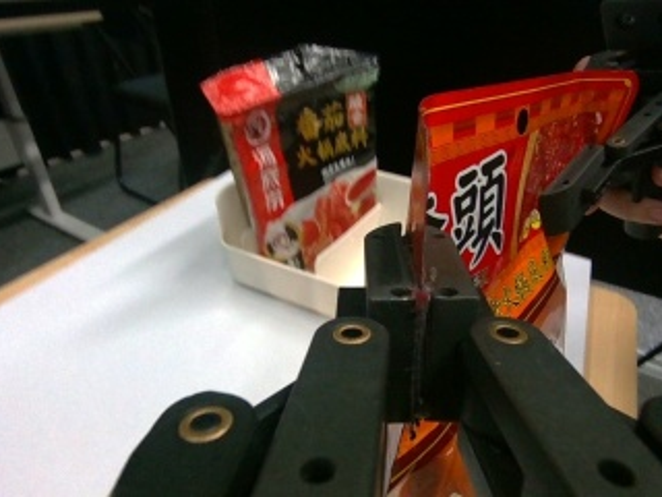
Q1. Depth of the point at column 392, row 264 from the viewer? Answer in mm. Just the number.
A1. 94

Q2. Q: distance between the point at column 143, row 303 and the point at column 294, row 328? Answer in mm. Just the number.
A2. 149

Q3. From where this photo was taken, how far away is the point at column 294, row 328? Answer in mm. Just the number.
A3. 407

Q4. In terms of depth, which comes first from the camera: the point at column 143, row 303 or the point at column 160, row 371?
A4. point at column 160, row 371

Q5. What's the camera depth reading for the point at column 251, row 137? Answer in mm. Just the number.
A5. 356

